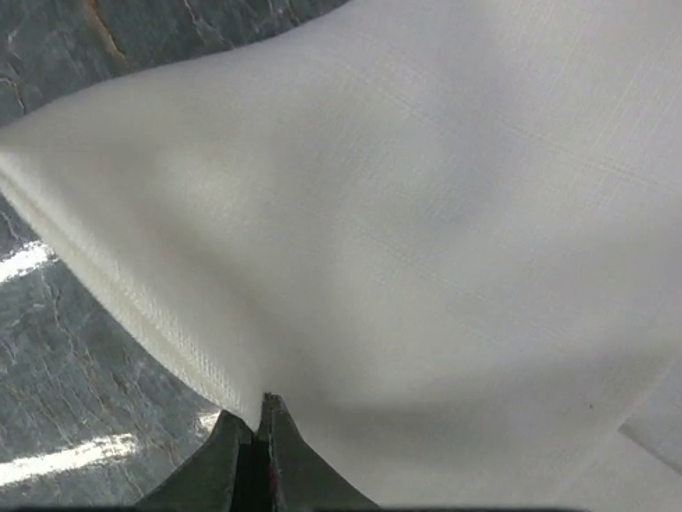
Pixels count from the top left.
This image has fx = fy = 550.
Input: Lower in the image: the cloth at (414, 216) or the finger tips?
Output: the finger tips
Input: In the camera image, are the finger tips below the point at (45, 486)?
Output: no
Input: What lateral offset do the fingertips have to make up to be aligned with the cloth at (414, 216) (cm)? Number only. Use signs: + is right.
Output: +3.9
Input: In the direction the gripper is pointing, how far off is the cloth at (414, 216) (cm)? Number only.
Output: 2.7
